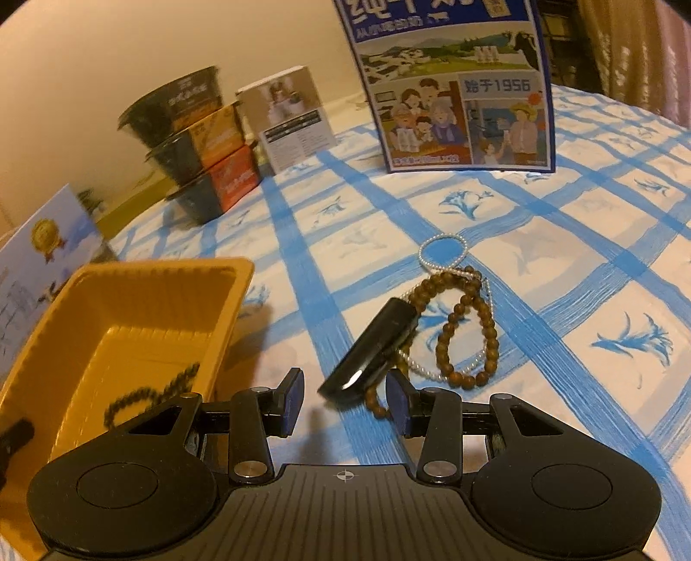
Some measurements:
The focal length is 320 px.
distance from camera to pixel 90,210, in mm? 832 millimeters.
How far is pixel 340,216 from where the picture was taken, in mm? 366 millimeters.
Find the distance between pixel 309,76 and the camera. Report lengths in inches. 19.3 inches.
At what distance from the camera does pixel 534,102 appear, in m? 0.263 meters.
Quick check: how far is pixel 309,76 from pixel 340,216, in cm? 34.1 centimeters.
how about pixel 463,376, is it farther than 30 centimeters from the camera Nope.
